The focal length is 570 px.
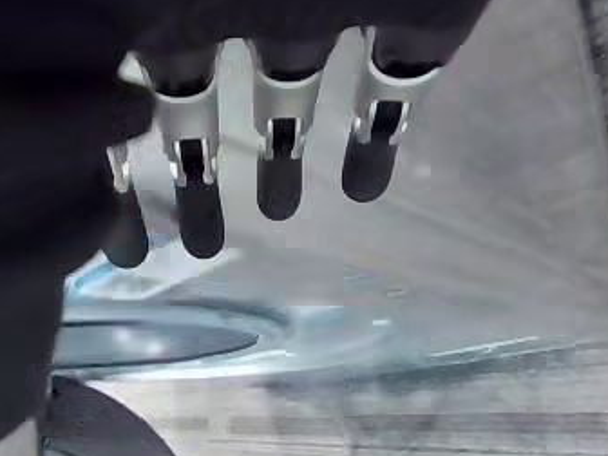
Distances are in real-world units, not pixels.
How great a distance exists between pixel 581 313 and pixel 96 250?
0.485 m

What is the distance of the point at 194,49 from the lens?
3.80 inches

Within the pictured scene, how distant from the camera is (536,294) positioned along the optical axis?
16.67 inches

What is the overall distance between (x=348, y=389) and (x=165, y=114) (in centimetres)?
67.2

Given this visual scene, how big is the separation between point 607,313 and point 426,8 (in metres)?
0.491

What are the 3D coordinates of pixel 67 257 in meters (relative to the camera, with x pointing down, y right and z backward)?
(0.003, -0.029, -0.066)

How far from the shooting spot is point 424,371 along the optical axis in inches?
26.74

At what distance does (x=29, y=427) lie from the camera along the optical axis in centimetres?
7.3

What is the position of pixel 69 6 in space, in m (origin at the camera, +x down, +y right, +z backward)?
(-0.021, -0.022, -0.053)

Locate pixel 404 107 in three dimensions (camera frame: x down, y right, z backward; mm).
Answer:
(-27, 22, -144)

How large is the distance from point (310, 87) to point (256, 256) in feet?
0.329

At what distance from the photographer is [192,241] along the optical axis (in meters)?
0.166

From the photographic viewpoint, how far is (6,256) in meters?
0.058

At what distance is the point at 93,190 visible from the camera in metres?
0.066

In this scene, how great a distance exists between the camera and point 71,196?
63mm

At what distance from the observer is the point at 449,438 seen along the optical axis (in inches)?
25.45

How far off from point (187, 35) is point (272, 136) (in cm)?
7.1

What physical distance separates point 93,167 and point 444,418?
654mm
